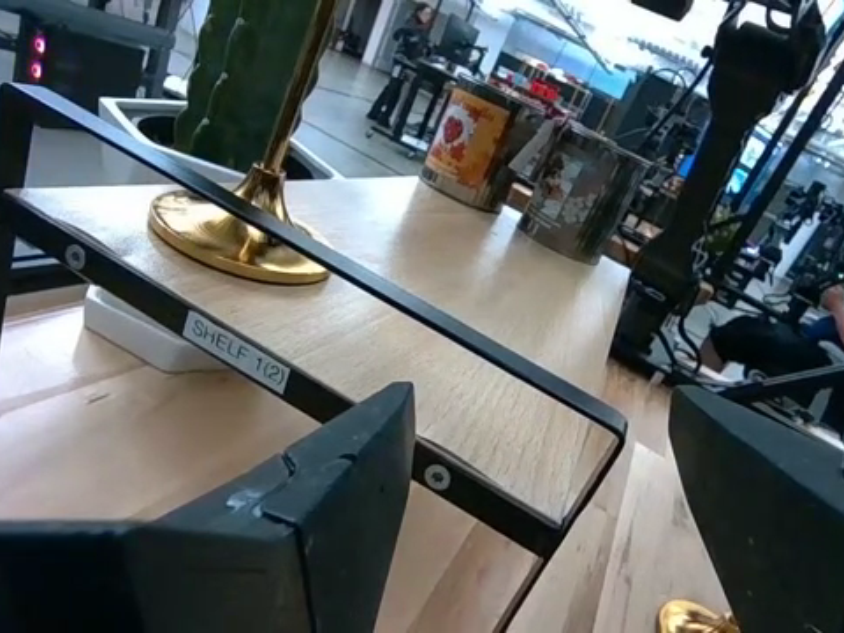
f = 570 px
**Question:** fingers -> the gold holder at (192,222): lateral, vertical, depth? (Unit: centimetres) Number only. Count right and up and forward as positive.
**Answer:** -12.4, 1.8, 11.5

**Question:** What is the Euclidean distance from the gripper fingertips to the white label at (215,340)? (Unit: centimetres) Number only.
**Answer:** 11.0

